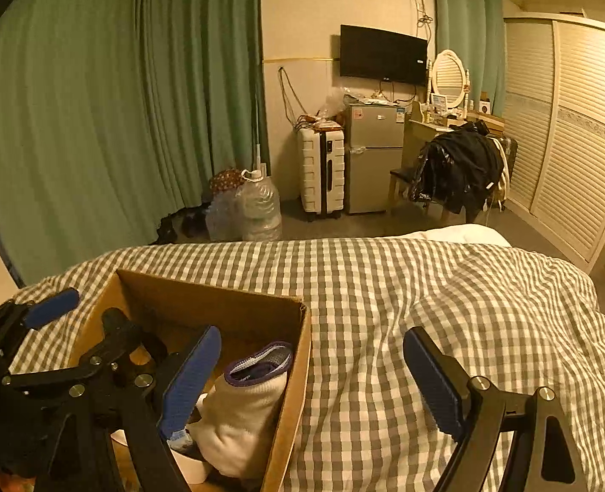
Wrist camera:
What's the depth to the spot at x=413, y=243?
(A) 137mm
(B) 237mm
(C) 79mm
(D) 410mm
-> D
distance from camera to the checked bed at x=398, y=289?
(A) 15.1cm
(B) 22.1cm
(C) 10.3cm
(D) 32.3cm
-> D
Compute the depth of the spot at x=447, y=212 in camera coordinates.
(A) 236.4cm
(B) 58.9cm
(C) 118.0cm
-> C
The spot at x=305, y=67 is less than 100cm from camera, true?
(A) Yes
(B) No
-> B
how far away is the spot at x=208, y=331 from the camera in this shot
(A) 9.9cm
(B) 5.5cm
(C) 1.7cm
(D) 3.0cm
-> A
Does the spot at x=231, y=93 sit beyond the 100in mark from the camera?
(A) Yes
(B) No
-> B
